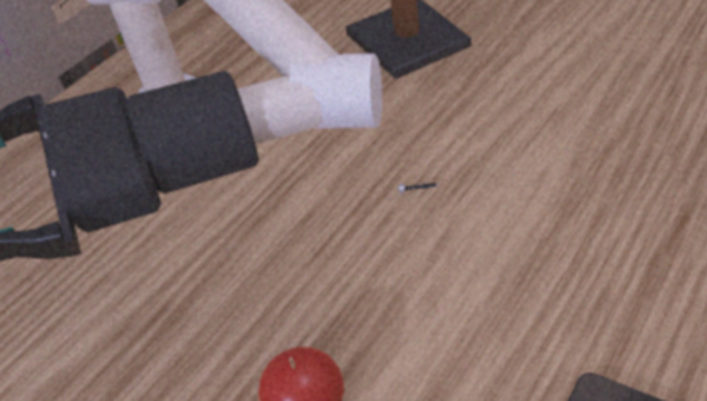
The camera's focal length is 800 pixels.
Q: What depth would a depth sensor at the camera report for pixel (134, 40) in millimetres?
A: It's roughly 789 millimetres from the lens.
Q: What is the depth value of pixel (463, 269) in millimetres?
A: The depth is 670 millimetres.
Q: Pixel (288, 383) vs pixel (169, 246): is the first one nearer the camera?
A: yes
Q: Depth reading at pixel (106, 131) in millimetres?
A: Estimated at 558 millimetres.
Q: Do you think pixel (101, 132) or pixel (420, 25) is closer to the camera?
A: Pixel (101, 132) is closest.
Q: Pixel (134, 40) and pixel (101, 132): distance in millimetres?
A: Around 257 millimetres.
